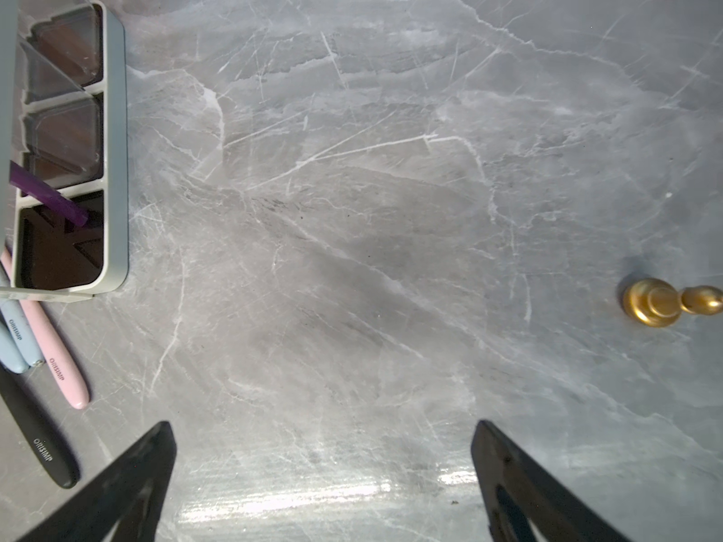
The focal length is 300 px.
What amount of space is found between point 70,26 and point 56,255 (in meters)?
0.18

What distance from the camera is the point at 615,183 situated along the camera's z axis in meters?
0.21

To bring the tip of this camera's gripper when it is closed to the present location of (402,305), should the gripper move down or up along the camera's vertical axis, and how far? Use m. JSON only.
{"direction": "up", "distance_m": 0.028}

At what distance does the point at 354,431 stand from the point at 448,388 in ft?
0.21

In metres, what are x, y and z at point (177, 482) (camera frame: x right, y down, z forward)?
(-0.123, 0.131, 0.190)

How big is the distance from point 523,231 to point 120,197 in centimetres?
28.8

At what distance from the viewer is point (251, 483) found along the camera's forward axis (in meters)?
0.19

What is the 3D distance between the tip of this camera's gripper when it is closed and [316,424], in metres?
0.11

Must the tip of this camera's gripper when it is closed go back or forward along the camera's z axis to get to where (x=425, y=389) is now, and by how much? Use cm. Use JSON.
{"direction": "forward", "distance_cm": 10.0}

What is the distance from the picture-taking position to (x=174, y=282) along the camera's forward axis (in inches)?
8.19

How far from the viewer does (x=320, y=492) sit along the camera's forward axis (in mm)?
189

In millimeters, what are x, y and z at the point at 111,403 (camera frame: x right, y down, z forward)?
(-179, 88, 198)

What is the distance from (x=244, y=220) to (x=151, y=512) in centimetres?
16.8

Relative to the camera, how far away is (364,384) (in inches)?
7.73

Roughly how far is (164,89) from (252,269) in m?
0.16

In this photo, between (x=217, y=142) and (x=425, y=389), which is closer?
(x=425, y=389)

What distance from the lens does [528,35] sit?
8.86 inches

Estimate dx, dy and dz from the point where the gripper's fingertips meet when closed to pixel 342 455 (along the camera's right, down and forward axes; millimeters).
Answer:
(-1, 58, 96)

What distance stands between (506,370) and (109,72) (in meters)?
0.35

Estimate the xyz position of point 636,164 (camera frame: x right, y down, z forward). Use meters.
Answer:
(0.168, -0.062, 0.211)

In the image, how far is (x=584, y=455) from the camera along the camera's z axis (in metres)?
0.19

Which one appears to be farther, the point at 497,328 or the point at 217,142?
the point at 217,142

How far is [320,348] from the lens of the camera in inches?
7.87

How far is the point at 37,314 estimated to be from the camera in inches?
7.90

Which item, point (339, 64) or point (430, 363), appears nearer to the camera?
point (430, 363)
